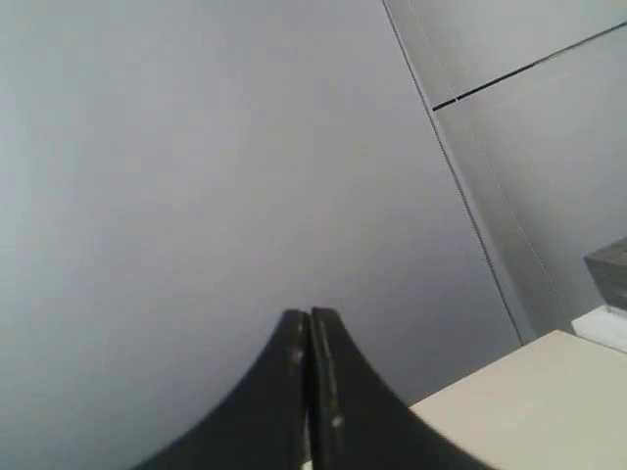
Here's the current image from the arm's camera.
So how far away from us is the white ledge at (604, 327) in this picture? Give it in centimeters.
Estimated at 63.1 centimetres.

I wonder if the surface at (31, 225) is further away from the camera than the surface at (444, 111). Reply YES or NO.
NO.

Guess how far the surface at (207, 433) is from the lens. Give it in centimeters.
It's 6.7 centimetres away.

